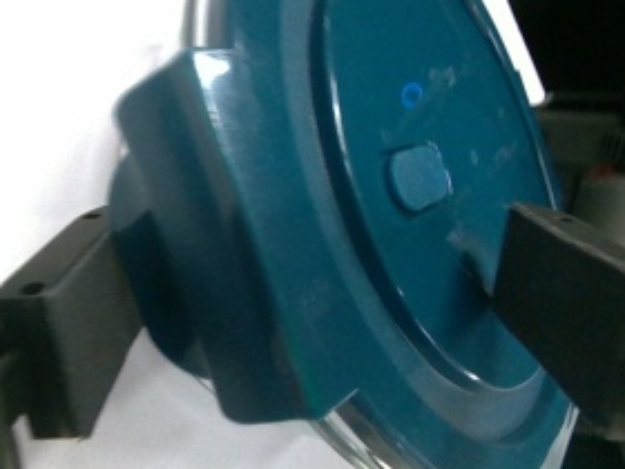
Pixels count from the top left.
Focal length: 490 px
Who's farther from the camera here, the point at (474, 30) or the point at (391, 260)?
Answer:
point at (474, 30)
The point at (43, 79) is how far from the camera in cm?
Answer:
11.6
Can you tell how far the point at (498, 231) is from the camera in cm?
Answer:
11.4
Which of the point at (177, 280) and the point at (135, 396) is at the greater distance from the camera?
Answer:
point at (135, 396)
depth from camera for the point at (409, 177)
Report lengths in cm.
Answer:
9.0
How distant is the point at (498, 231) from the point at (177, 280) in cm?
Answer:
8.0
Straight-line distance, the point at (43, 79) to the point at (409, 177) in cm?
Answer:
9.2
